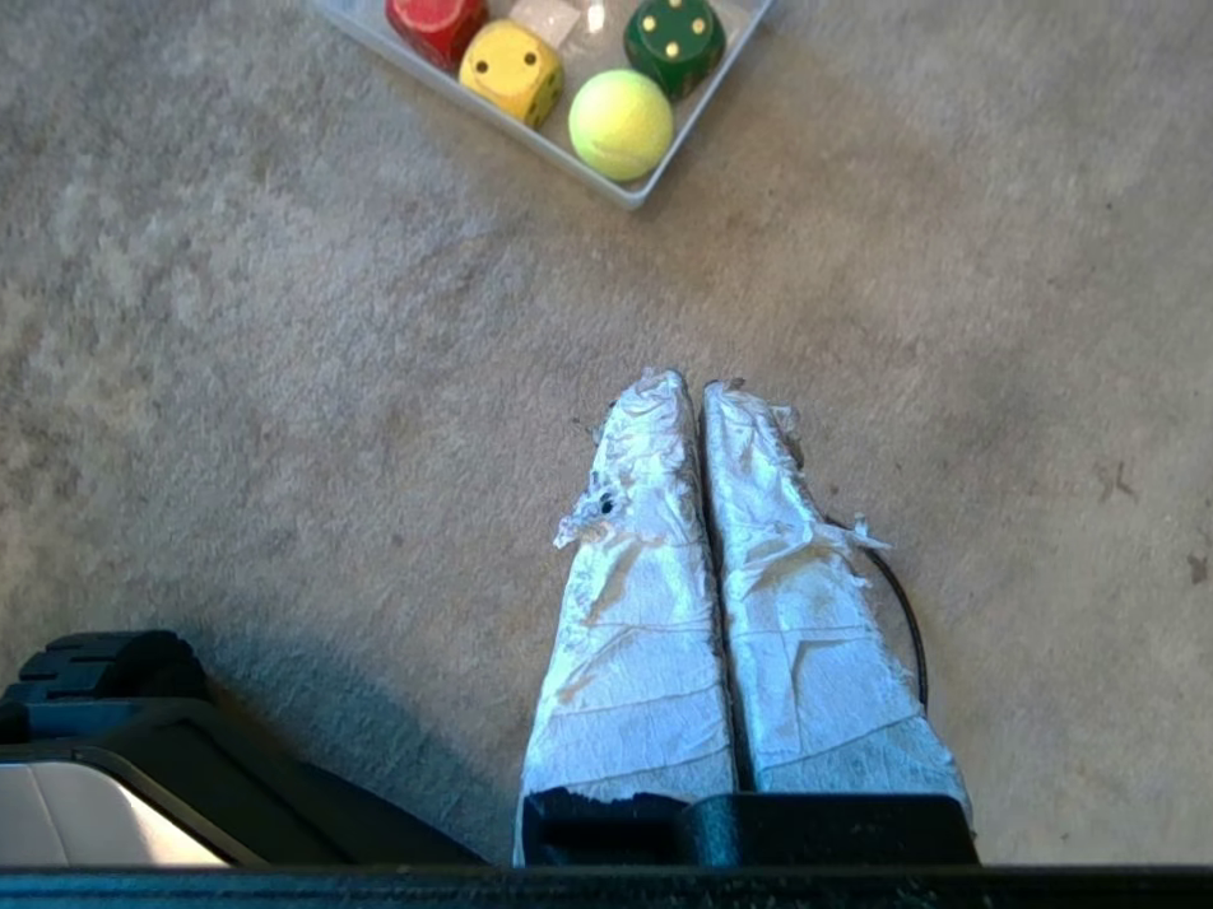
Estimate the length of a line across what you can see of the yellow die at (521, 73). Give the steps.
Real span ~ 6.2 cm
Endpoints: (471, 40), (558, 98)
Span in the image = sqrt((558 - 471)**2 + (98 - 40)**2) = 105 px
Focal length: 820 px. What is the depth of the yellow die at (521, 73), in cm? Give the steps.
Depth = focal length * real span / span in the image = 820 * 6.2 / 105 = 48.4 cm
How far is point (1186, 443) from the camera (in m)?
0.56
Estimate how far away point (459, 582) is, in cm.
56.0
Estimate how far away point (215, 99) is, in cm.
55.5
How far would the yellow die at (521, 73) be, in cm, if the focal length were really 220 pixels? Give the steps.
Depth = focal length * real span / span in the image = 220 * 6.2 / 105 = 13.0 cm
